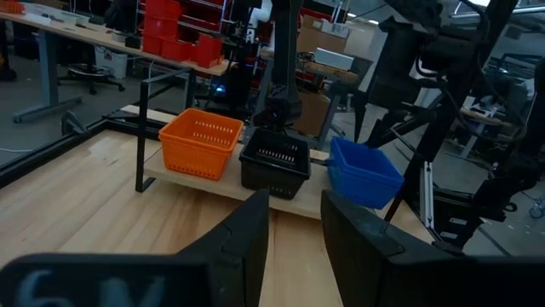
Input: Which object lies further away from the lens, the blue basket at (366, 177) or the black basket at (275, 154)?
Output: Comparing the black basket at (275, 154) and the blue basket at (366, 177), the more distant object is the black basket.
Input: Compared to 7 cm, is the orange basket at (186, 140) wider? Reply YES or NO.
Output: YES
